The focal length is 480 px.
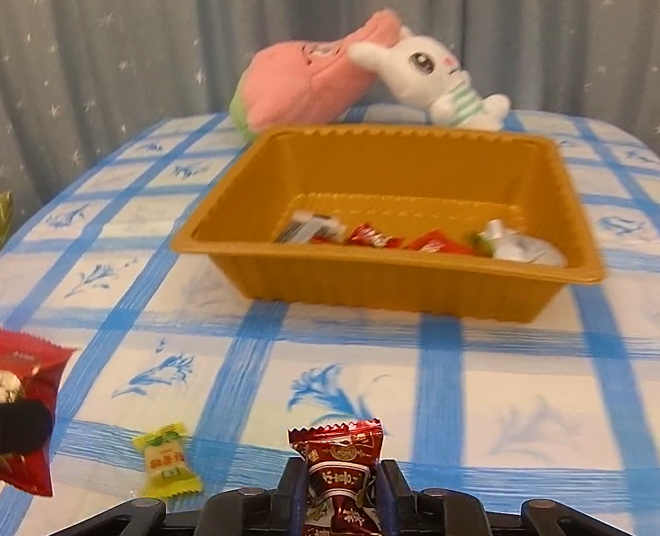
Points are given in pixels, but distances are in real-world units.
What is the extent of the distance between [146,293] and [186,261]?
48 mm

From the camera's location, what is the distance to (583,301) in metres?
0.320

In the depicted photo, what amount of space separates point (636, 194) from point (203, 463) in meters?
0.505

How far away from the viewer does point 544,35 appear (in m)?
0.653

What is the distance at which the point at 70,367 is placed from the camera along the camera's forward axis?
0.307 meters

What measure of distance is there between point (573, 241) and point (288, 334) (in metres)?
0.197

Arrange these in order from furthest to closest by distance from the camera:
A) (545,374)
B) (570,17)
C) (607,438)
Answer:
(570,17)
(545,374)
(607,438)

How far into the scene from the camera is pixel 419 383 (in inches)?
10.68

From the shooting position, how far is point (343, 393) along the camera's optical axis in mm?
270

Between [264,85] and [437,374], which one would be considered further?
[264,85]

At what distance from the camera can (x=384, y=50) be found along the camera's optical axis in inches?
20.02

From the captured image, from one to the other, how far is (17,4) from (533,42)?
93.7 centimetres

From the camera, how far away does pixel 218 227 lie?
34.5cm

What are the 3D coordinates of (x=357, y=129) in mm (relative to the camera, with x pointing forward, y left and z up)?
(437, -25, 130)

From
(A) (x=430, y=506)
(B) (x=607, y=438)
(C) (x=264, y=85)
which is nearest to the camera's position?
(A) (x=430, y=506)

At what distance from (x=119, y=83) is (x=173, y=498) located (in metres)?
0.857

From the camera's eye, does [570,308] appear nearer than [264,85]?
Yes

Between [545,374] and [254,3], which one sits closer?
[545,374]

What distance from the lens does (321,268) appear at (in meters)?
0.302

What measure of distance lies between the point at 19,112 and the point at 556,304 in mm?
1137

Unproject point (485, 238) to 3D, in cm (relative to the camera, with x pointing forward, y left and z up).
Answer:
(35.4, -11.7, 2.5)

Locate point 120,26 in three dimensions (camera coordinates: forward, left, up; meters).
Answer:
(0.768, 0.384, 0.469)

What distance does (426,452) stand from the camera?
231 millimetres
